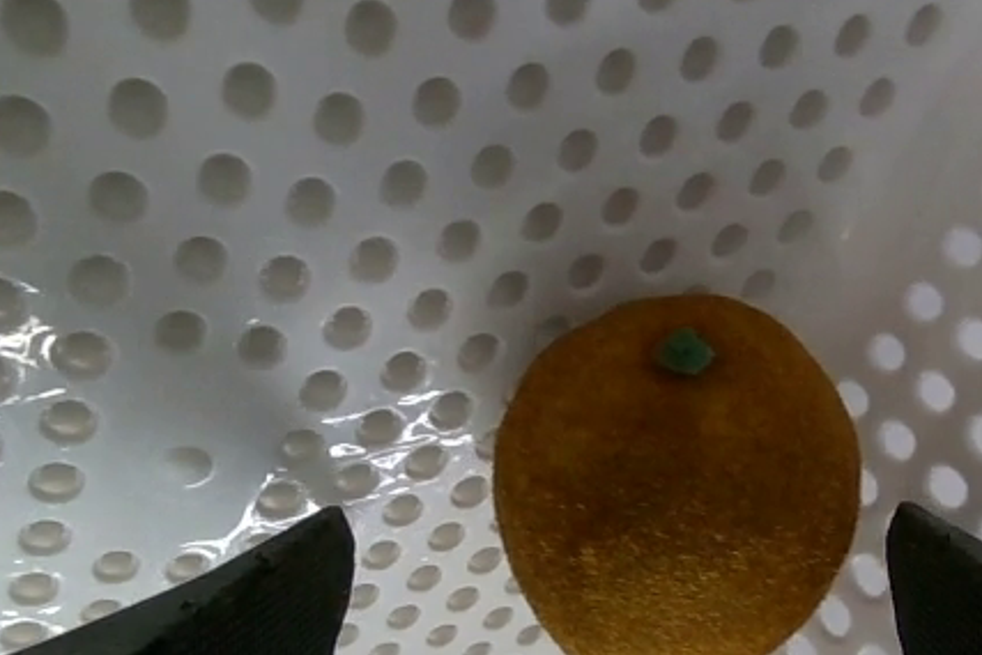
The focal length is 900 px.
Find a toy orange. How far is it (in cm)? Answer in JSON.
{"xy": [677, 488], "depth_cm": 12.6}
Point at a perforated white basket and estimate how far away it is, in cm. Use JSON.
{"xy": [228, 132], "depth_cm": 11.2}
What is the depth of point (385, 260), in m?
0.131
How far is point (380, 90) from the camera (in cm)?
11.6
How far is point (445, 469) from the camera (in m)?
0.162
